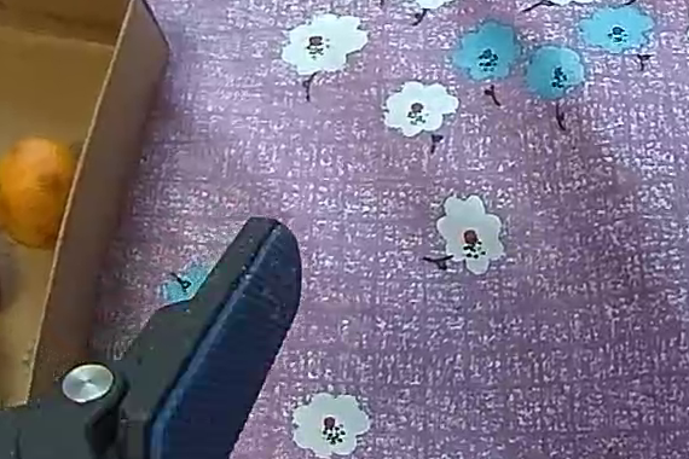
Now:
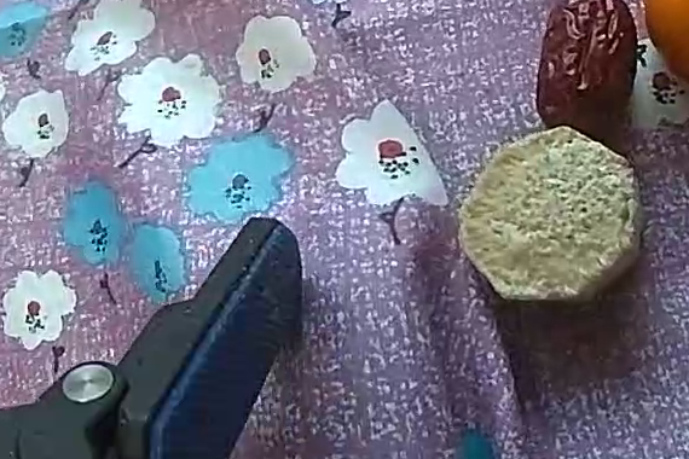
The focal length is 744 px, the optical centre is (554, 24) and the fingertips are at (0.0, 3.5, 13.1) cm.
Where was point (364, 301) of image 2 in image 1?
out of view
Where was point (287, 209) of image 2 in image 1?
[654, 49]
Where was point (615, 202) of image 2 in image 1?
out of view
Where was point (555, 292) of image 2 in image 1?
out of view
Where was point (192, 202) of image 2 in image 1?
[585, 37]
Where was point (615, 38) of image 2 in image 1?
out of view
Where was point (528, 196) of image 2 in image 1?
out of view
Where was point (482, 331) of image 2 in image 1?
out of view
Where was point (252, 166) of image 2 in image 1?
[625, 23]
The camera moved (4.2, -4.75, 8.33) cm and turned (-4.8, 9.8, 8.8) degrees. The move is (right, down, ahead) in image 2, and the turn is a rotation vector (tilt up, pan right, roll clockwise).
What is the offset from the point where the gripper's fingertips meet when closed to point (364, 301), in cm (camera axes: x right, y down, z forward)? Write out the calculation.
Same point in image 1: out of view, so can't triangulate
Depth ≈ 11.8 cm
Right of the camera ≈ -3.2 cm
Down from the camera ≈ 4.7 cm
Offset = (right, down, depth) − fingertips = (-3.2, 4.7, 11.8) − (0.0, 3.5, 13.1) = (-3.2, 1.2, -1.3) cm
If I closed now, would that point be between the fingertips? maybe
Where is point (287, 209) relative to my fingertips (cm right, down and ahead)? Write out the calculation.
Same point in image 1: (654, 49)
Lens distortion: too large to triangulate
Depth ≈ 13.2 cm
Right of the camera ≈ -5.1 cm
Down from the camera ≈ 3.5 cm
Offset = (right, down, depth) − fingertips = (-5.1, 3.5, 13.2) − (0.0, 3.5, 13.1) = (-5.1, 0.0, 0.1) cm
If I closed now, would that point be between the fingertips? no
